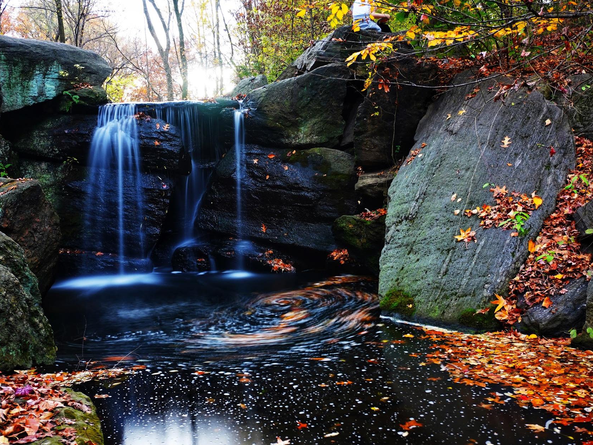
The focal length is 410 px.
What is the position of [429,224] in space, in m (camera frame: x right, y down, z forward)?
(2.17, 0.04, 6.72)

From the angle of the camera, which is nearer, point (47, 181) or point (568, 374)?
point (568, 374)

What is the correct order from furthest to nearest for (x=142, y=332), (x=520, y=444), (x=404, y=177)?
1. (x=404, y=177)
2. (x=142, y=332)
3. (x=520, y=444)

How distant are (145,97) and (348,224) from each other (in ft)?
85.1

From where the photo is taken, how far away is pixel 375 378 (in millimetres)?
4138

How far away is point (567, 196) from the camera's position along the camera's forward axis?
5.95 metres

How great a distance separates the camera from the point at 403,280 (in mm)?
6332

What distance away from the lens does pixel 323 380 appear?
13.6 ft

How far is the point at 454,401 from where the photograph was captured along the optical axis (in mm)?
3562

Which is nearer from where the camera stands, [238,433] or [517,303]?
[238,433]

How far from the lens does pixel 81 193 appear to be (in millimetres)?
10266

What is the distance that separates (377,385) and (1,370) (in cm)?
360

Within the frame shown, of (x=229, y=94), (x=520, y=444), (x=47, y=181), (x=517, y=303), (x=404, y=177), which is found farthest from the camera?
(x=229, y=94)

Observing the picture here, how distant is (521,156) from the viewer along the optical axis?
6.71 metres

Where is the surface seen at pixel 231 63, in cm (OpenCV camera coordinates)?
(-376, -917, 2357)

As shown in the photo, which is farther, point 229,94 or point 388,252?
point 229,94

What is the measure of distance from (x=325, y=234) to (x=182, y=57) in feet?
47.3

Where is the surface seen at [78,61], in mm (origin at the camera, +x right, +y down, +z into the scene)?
(-5944, -4387, 10997)

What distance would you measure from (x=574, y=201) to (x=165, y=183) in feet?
28.4

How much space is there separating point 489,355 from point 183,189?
8.87 metres

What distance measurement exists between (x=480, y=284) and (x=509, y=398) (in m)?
2.24

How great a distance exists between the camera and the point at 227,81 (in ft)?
91.0

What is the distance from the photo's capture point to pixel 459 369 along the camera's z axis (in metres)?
4.19
